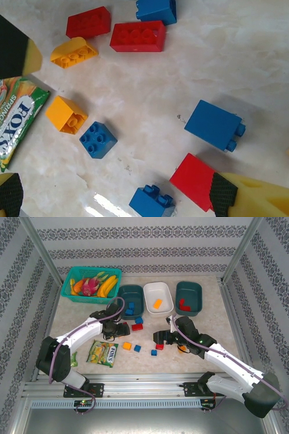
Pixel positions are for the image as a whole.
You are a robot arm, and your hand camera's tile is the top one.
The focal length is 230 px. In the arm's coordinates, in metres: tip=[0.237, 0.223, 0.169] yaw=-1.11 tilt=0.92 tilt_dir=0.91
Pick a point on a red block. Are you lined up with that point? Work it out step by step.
Red block: at (194, 180)
Where the gripper would land if lowered straight down: (189, 182)
Error right in the image ≈ 0.004 m
Error up in the image ≈ 0.001 m
Image right, in the arm's axes = (cos(yaw), sin(yaw)) = (cos(-1.11), sin(-1.11)) = (0.445, -0.896)
Image up, in the arm's axes = (-sin(yaw), cos(yaw)) = (0.896, 0.445)
Move = error right · image right + error up · image up = 0.004 · (0.445, -0.896) + 0.001 · (0.896, 0.445) = (0.003, -0.003) m
Goal = tip + move = (0.237, 0.223) + (0.003, -0.003) = (0.240, 0.220) m
Distance to move = √(0.003² + (-0.003)²) = 0.004 m
Lined up (within 0.02 m)? 0.004 < 0.02, so yes
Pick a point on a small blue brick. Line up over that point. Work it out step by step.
Small blue brick: at (150, 203)
Where the gripper would land if lowered straight down: (189, 182)
Error right in the image ≈ -0.036 m
Error up in the image ≈ -0.019 m
Image right, in the arm's axes = (cos(yaw), sin(yaw)) = (cos(-1.11), sin(-1.11)) = (0.445, -0.896)
Image up, in the arm's axes = (-sin(yaw), cos(yaw)) = (0.896, 0.445)
Move = error right · image right + error up · image up = -0.036 · (0.445, -0.896) + (-0.019) · (0.896, 0.445) = (-0.033, 0.024) m
Goal = tip + move = (0.237, 0.223) + (-0.033, 0.024) = (0.204, 0.247) m
Distance to move = √((-0.033)² + 0.024²) = 0.041 m
Lined up before moving (within 0.02 m)? 0.041 ≥ 0.02, so no
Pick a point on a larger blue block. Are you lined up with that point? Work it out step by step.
Larger blue block: at (216, 124)
Where the gripper would land if lowered straight down: (189, 182)
Error right in the image ≈ 0.028 m
Error up in the image ≈ 0.047 m
Image right, in the arm's axes = (cos(yaw), sin(yaw)) = (cos(-1.11), sin(-1.11)) = (0.445, -0.896)
Image up, in the arm's axes = (-sin(yaw), cos(yaw)) = (0.896, 0.445)
Move = error right · image right + error up · image up = 0.028 · (0.445, -0.896) + 0.047 · (0.896, 0.445) = (0.055, -0.004) m
Goal = tip + move = (0.237, 0.223) + (0.055, -0.004) = (0.292, 0.219) m
Distance to move = √(0.055² + (-0.004)²) = 0.055 m
Lined up (within 0.02 m)? 0.055 ≥ 0.02, so no
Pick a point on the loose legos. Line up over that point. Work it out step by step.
Loose legos: at (98, 138)
Where the gripper would land if lowered straight down: (189, 182)
Error right in the image ≈ -0.101 m
Error up in the image ≈ 0.047 m
Image right, in the arm's axes = (cos(yaw), sin(yaw)) = (cos(-1.11), sin(-1.11)) = (0.445, -0.896)
Image up, in the arm's axes = (-sin(yaw), cos(yaw)) = (0.896, 0.445)
Move = error right · image right + error up · image up = -0.101 · (0.445, -0.896) + 0.047 · (0.896, 0.445) = (-0.003, 0.111) m
Goal = tip + move = (0.237, 0.223) + (-0.003, 0.111) = (0.234, 0.334) m
Distance to move = √((-0.003)² + 0.111²) = 0.111 m
Lined up before moving (within 0.02 m)? 0.111 ≥ 0.02, so no
